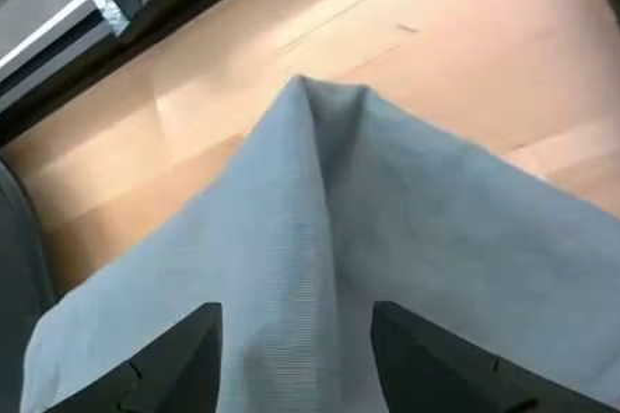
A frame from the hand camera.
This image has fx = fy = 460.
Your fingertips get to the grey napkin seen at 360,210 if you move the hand 2.1 centimetres right, 1.5 centimetres up and 4.5 centimetres forward.
